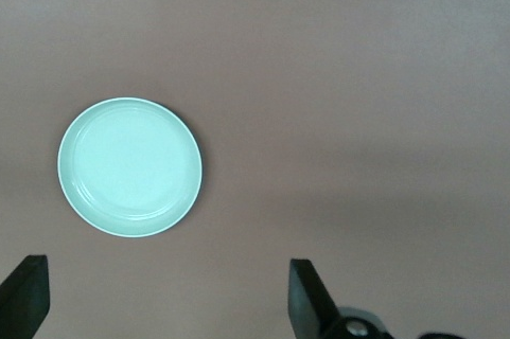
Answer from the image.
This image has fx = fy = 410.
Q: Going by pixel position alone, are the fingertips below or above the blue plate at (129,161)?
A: Below.
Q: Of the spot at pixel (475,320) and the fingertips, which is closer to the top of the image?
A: The fingertips.
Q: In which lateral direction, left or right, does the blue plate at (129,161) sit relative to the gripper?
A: Left.
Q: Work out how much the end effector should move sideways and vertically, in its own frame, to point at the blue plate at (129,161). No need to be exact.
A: 8 cm to the left, 5 cm down.
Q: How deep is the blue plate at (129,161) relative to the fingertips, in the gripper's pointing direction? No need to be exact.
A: 41 cm.
